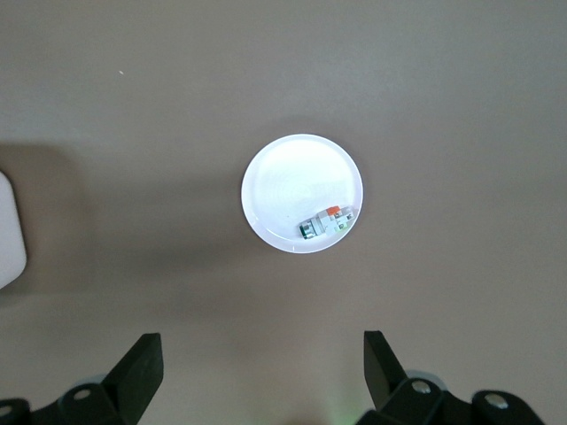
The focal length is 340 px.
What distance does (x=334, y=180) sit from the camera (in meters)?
0.53

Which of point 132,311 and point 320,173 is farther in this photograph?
point 132,311

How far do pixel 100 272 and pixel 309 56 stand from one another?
48.1cm

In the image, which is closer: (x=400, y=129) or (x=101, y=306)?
(x=400, y=129)

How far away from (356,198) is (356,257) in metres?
0.10

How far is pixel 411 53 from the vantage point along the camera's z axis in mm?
485

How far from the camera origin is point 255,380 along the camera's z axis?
2.049 ft

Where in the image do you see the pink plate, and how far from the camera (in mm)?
(275, 190), 531 mm

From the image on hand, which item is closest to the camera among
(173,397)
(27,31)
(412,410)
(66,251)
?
(412,410)

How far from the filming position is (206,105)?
0.51 m

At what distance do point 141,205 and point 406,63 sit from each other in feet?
1.49

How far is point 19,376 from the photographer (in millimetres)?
626

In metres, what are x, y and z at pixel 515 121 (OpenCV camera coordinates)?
(0.343, -0.138, 0.507)

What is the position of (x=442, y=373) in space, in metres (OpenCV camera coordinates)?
(0.286, 0.290, 0.619)

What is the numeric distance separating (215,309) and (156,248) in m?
0.14

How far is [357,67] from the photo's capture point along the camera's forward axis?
49.0 centimetres

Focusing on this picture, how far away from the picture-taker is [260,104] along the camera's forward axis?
50.4cm

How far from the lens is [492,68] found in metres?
0.49
